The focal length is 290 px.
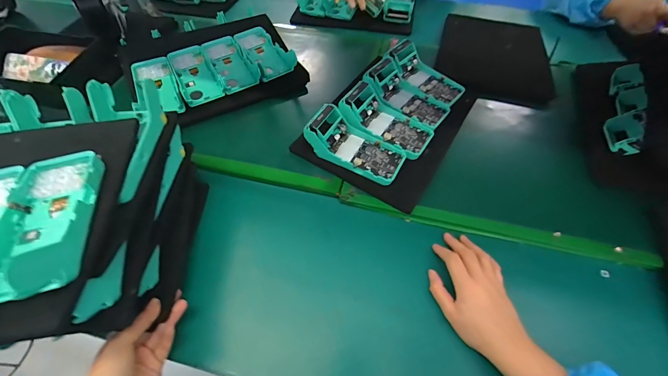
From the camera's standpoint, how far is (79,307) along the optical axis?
27.1 centimetres

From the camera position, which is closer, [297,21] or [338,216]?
[338,216]

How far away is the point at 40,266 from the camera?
0.236 m

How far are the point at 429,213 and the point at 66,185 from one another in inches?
19.19

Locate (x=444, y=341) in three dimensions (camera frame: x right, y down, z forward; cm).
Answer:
(17.1, 23.9, 45.4)

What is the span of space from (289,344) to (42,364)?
3.915 feet

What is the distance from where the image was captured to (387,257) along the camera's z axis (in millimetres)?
515

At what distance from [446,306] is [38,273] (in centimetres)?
43.5

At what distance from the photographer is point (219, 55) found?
0.648 meters

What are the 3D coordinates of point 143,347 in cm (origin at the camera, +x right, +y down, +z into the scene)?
(-23.8, 20.0, 36.5)

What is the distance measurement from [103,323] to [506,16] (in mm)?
1353

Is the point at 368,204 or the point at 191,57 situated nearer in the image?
the point at 368,204

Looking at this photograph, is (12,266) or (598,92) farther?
(598,92)

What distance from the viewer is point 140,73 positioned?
24.19 inches

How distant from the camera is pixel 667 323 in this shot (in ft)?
1.361

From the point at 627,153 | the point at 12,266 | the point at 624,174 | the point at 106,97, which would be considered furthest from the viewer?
the point at 624,174

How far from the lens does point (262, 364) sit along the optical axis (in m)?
0.513

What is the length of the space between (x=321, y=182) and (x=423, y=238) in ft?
0.651

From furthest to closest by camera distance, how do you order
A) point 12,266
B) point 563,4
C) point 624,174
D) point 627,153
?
point 563,4 → point 624,174 → point 627,153 → point 12,266

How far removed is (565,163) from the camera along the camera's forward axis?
1.795ft

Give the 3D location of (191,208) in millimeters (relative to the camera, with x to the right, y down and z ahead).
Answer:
(-227, 33, 465)

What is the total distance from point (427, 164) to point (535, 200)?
0.316m

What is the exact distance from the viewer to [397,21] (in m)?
0.807
